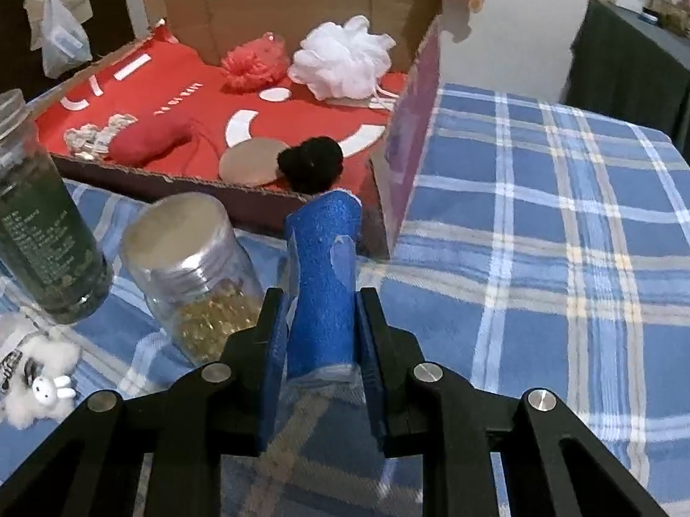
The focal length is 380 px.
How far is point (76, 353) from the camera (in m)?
0.163
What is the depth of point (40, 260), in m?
0.154
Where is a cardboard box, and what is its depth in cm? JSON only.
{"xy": [221, 5], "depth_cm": 40.9}
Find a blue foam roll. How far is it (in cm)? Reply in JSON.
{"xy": [322, 231], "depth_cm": 12.5}
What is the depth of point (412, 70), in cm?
21.0
